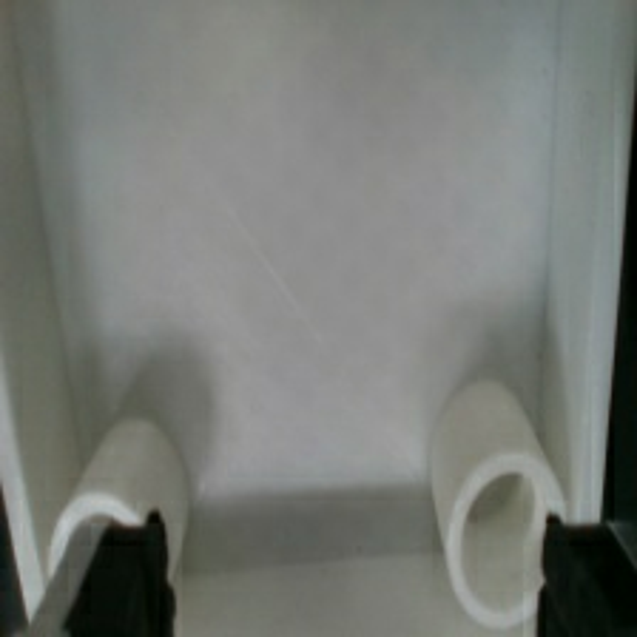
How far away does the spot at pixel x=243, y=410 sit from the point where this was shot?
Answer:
about 5.8 inches
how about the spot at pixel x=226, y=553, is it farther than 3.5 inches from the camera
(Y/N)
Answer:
Y
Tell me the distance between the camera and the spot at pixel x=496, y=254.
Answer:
about 5.4 inches
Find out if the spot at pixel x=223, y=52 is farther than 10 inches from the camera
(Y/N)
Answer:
N
